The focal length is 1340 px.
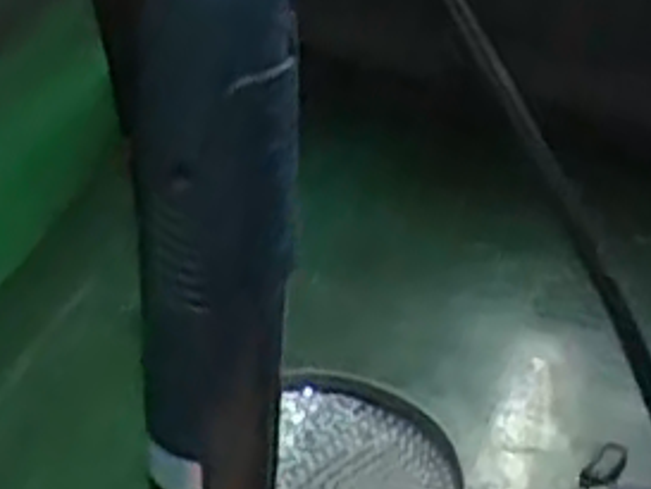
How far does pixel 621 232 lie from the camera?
699 millimetres

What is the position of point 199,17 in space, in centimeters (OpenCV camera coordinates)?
(-2.4, -4.3, 25.5)

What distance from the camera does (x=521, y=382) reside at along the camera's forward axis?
0.575m

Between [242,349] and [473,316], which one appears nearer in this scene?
[242,349]

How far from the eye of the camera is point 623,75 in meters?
0.659

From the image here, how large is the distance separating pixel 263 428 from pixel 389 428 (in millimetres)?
218

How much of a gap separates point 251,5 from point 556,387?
0.361 metres

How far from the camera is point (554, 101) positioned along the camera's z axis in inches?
23.88

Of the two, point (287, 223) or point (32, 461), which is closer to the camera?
point (287, 223)

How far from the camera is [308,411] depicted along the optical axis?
53.9 centimetres

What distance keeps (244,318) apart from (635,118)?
1.442 feet

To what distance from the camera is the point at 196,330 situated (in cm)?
29.3

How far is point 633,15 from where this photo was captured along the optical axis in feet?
2.035

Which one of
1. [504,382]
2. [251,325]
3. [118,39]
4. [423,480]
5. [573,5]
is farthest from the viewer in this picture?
[573,5]

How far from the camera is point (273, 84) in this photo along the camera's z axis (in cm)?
25.8

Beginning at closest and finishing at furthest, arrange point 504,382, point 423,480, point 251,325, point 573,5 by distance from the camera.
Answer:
point 251,325
point 423,480
point 504,382
point 573,5

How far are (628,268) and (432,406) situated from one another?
0.763 feet

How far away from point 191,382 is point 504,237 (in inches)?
17.69

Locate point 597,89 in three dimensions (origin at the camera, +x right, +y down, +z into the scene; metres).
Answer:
(0.131, -0.075, 0.659)

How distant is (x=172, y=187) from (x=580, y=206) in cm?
43.8

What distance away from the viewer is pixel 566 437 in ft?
1.830

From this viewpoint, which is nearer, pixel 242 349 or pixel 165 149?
pixel 165 149

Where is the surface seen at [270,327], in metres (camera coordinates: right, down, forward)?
(-0.013, 0.019, 0.308)
